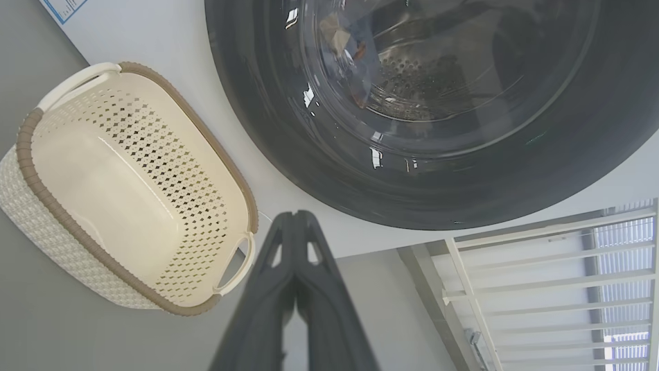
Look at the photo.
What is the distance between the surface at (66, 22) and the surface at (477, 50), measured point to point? 52.7 cm.
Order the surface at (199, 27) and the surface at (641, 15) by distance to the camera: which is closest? The surface at (641, 15).
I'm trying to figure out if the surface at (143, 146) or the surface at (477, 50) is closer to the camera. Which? The surface at (477, 50).
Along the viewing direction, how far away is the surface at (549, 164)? 37.9 cm.
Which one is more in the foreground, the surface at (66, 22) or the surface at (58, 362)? The surface at (58, 362).
